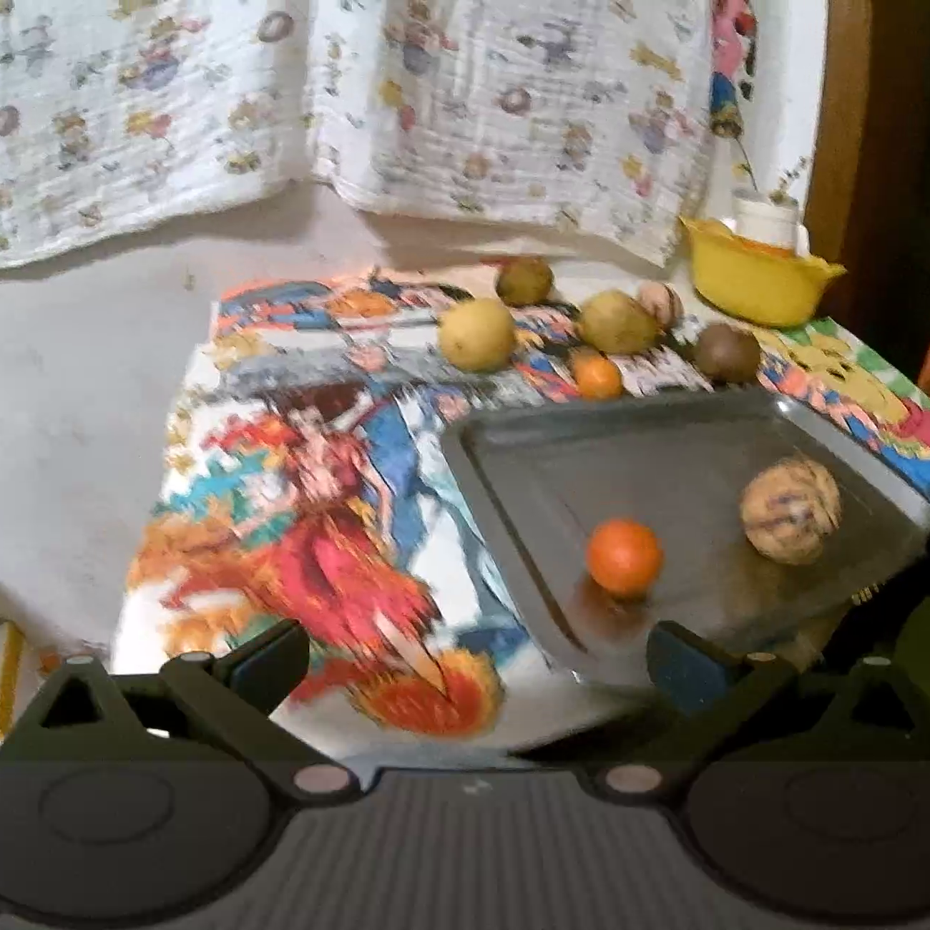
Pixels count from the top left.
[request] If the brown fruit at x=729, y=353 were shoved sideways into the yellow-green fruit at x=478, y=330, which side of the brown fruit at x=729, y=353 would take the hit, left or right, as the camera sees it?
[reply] left
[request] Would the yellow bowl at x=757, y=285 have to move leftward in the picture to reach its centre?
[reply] yes
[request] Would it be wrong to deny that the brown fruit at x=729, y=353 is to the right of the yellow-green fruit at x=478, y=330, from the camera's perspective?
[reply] yes
